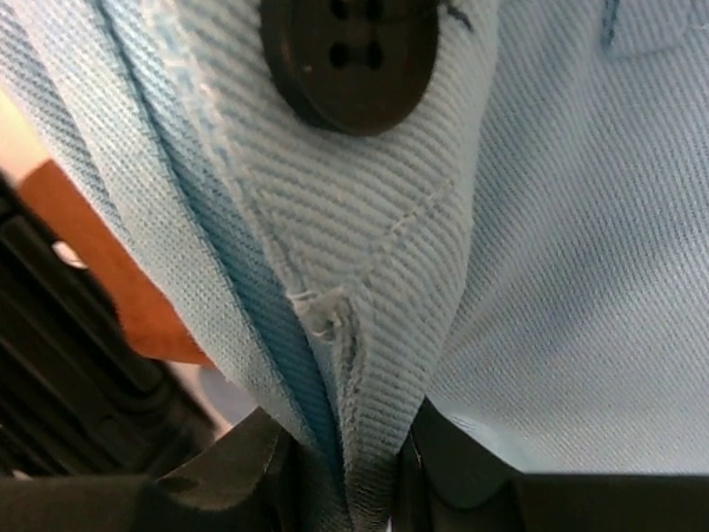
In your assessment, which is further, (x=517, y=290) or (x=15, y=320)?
(x=15, y=320)

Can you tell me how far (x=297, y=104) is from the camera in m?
0.073

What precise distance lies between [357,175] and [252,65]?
0.86 inches

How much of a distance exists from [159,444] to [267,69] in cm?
41.7

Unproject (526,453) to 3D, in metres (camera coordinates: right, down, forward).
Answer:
(0.055, 0.060, 0.171)

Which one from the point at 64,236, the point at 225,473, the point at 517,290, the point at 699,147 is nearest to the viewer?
the point at 225,473

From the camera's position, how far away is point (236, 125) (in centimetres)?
7.2

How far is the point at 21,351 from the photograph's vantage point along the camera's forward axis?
0.369 meters

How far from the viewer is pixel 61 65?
73 mm

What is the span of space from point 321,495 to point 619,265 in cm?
8.8

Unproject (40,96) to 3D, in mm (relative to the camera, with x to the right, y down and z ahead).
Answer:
(-45, -24, 79)

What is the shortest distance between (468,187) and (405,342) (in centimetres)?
3.1

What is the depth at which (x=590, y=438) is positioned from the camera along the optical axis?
164 mm

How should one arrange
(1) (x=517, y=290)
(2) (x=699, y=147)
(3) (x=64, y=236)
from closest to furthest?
(2) (x=699, y=147), (1) (x=517, y=290), (3) (x=64, y=236)

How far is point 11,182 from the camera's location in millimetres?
387

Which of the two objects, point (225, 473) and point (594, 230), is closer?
point (225, 473)

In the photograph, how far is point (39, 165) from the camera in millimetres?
321

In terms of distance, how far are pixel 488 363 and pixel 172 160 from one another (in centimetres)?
10.7

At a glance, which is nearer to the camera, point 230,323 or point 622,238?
point 230,323

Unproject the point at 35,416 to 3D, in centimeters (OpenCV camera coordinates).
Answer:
(-22.5, 10.6, 37.7)

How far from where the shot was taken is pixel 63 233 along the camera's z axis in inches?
14.45

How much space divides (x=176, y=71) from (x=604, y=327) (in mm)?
120

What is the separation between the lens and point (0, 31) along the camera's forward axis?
0.241ft
